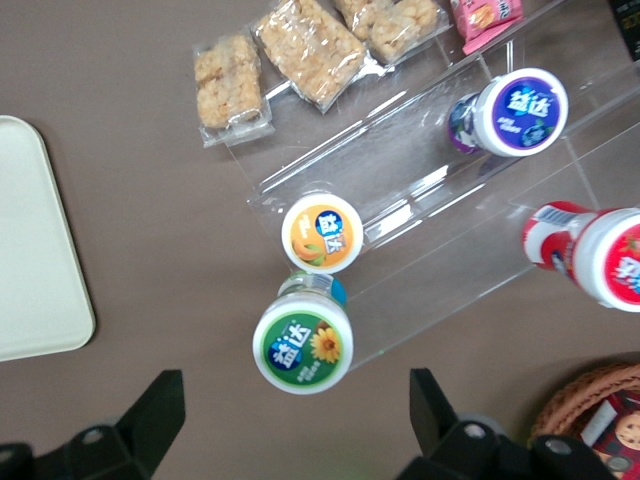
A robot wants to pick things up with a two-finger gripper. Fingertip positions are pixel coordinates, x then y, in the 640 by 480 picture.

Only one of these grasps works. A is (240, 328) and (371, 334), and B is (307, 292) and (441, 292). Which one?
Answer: A

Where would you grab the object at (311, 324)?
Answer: [[244, 319], [367, 333]]

